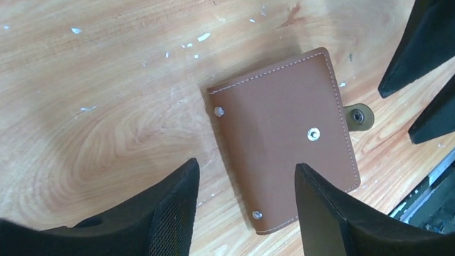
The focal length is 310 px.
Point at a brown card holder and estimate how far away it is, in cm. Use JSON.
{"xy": [278, 104], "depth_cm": 19.5}
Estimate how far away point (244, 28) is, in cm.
20.6
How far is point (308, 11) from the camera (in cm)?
23.3
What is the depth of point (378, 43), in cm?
27.8
